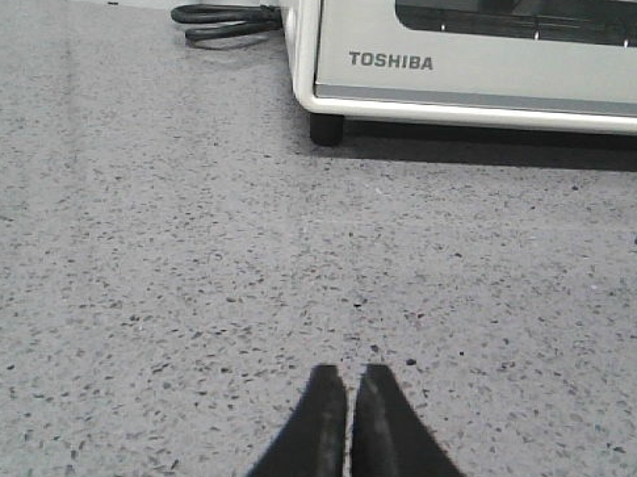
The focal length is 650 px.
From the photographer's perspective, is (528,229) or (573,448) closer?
(573,448)

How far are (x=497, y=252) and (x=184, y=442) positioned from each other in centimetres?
14.8

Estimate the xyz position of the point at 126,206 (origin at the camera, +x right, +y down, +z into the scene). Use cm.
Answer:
(-8.0, -1.3, 27.8)

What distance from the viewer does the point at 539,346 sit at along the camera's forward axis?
21.8 centimetres

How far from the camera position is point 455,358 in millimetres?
211

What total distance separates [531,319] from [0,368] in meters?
0.172

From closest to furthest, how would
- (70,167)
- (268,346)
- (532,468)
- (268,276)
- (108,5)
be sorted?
(532,468), (268,346), (268,276), (70,167), (108,5)

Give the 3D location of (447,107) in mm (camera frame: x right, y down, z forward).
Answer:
(63, -64, 313)

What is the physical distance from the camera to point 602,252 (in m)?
0.270

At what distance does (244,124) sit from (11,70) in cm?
15.6

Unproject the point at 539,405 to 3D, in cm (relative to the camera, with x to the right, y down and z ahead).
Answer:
(6.7, 5.1, 19.5)

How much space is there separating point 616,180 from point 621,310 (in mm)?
119

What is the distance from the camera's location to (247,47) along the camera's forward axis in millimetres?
483

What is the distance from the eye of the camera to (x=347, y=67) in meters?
0.302

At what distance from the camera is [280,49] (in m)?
0.485

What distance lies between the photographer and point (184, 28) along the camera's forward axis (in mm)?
511

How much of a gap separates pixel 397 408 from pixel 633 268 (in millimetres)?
205

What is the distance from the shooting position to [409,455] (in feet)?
0.269

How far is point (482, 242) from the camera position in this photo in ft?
0.889

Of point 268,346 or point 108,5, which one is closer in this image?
point 268,346

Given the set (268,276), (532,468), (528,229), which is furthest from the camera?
(528,229)

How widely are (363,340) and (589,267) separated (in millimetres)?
108

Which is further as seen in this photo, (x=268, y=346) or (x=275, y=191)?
(x=275, y=191)
